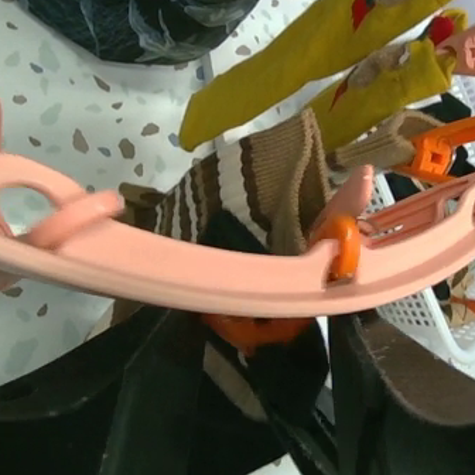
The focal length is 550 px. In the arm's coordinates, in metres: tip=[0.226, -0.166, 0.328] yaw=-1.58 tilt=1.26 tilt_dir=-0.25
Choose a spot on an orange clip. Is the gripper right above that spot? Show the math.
Orange clip: pixel (255, 330)
Spot straight below the gripper: (265, 284)
Gap right in the picture ≈ -0.002 m
Gap up in the picture ≈ -0.012 m
Picture right, in the arm's axes = (cos(yaw), sin(yaw)) = (cos(-1.58), sin(-1.58)) = (-0.009, -1.000)
Picture up, in the arm's axes = (-sin(yaw), cos(yaw)) = (1.000, -0.009)
Move = gap right * picture right + gap up * picture up = -0.002 * (-0.009, -1.000) + (-0.012) * (1.000, -0.009) = (-0.012, 0.002) m
Target = tip + move = (0.226, -0.166) + (-0.012, 0.002) = (0.214, -0.164) m
Distance to move = sqrt((-0.012)^2 + 0.002^2) = 0.012 m
Lined up (within 0.02 m)? 0.012 < 0.02, so yes
